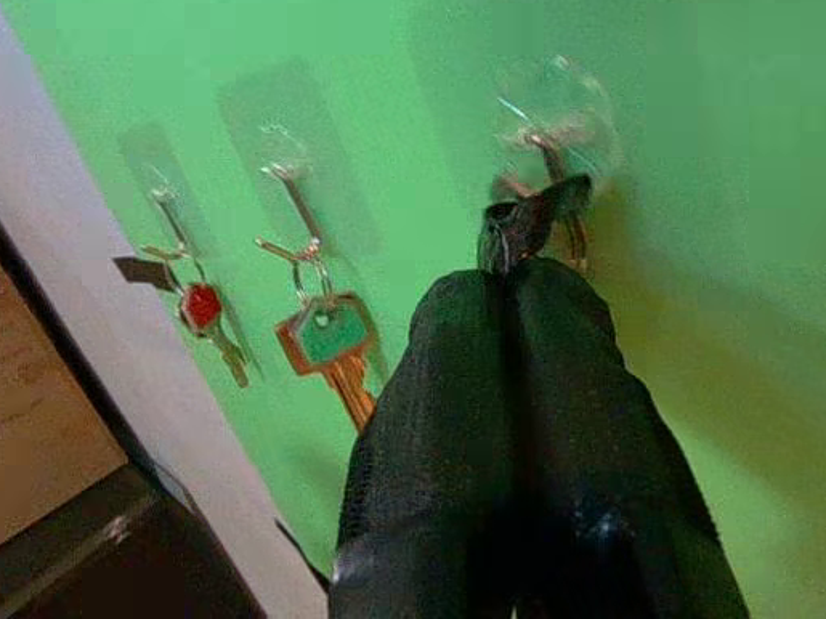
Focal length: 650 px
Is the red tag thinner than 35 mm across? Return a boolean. true
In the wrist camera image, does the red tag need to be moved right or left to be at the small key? right
